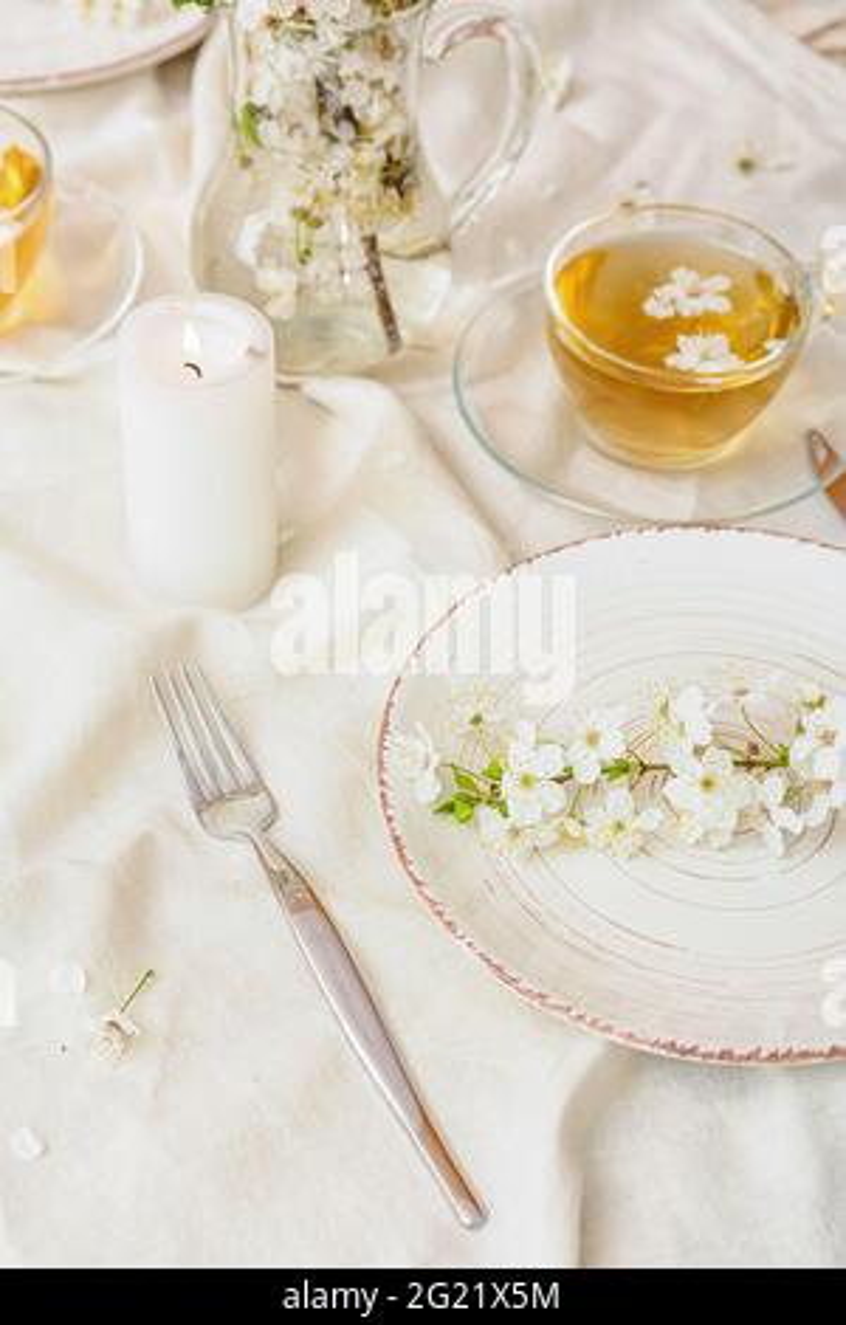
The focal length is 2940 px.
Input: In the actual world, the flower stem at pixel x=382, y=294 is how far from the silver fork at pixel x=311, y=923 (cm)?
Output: 25.3 cm.
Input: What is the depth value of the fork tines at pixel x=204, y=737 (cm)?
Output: 87.8 cm.
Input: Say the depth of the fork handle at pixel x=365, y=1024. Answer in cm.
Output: 80.5 cm.
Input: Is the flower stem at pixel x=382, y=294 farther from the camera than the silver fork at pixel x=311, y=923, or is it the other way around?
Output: The flower stem.
